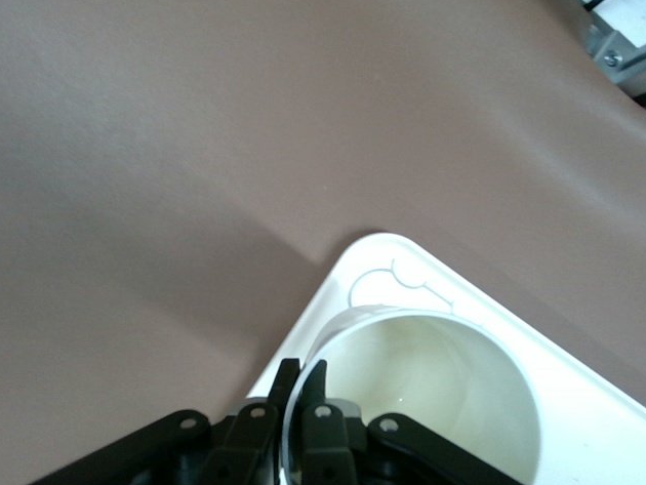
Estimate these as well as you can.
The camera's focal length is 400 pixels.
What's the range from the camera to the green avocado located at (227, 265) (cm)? no green avocado in view
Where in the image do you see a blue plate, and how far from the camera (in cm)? not visible
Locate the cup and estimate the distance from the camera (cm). (445, 390), 17.4 centimetres
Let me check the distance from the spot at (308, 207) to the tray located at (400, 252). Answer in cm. 6.6 centimetres
